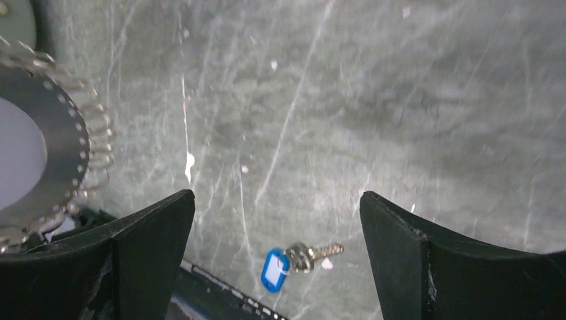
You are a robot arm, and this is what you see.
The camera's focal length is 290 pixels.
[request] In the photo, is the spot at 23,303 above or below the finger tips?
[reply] below
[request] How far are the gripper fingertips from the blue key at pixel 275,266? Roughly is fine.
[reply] 13 centimetres
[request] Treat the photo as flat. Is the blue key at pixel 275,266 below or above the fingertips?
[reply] below
